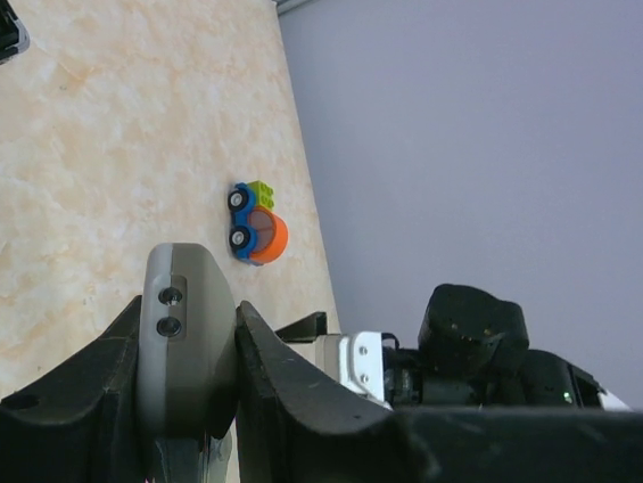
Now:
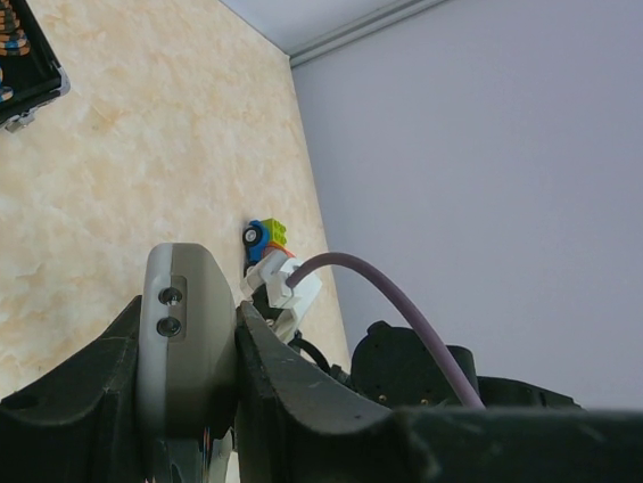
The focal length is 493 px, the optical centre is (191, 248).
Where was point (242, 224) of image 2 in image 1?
[228, 188]
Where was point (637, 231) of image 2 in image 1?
[634, 187]
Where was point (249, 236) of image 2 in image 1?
[235, 200]
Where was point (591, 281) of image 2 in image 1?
[583, 239]
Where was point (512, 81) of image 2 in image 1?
[512, 28]
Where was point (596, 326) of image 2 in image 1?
[586, 284]
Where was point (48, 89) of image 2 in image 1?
[3, 46]
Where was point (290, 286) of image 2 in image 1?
moved
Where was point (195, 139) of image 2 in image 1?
[175, 97]
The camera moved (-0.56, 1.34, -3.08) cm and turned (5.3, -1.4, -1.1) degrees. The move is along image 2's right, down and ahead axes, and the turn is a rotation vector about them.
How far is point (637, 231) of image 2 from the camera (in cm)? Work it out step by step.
Match in image 1: (634, 187)
Lens distortion: too large to triangulate
Depth by eye ≈ 69.2 cm
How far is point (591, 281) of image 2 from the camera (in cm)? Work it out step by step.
Match in image 1: (583, 239)
Lens distortion: too large to triangulate
Depth by eye ≈ 72.2 cm
